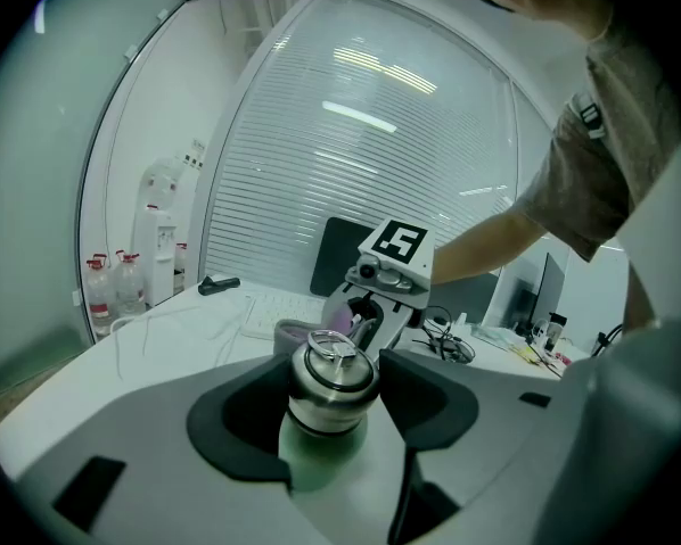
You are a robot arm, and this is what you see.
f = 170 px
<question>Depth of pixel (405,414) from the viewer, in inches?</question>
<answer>2.5 in.</answer>
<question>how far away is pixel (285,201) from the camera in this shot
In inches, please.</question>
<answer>19.4 in.</answer>
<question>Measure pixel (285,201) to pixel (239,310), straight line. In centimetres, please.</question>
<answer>34.2 cm.</answer>
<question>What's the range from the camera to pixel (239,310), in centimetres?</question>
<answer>34.0 cm.</answer>
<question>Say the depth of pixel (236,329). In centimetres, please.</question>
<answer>27.7 cm.</answer>
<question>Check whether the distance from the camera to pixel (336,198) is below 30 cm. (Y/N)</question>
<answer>N.</answer>
